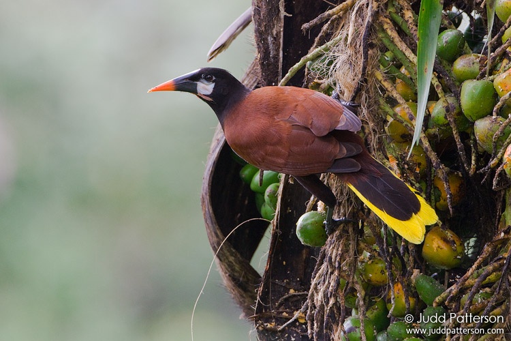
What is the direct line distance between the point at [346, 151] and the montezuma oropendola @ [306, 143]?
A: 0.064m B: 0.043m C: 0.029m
A
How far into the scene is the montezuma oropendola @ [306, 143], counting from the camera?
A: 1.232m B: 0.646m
A
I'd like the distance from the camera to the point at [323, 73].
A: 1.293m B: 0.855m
A
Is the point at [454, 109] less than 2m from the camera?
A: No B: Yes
B
